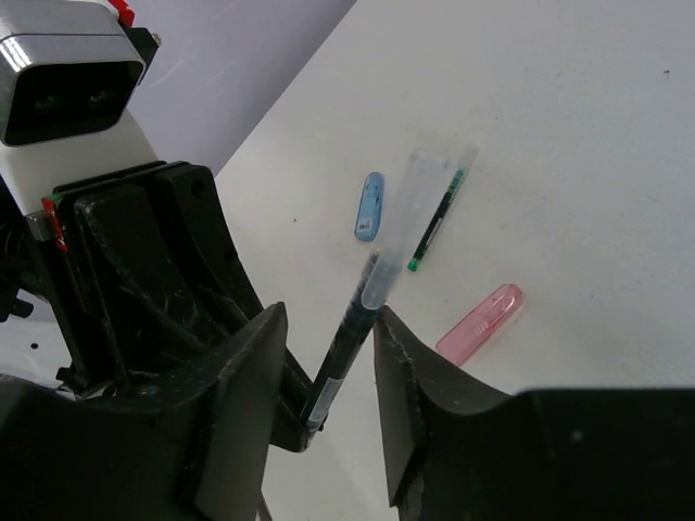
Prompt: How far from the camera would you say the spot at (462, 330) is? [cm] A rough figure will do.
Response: 36 cm

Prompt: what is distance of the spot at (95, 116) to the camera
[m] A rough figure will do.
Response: 0.16 m

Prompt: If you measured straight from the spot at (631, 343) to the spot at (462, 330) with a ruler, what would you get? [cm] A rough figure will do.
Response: 12 cm

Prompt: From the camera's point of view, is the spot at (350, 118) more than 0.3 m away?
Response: Yep

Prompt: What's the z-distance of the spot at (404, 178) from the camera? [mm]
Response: 475 mm

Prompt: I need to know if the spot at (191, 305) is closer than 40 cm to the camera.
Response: Yep

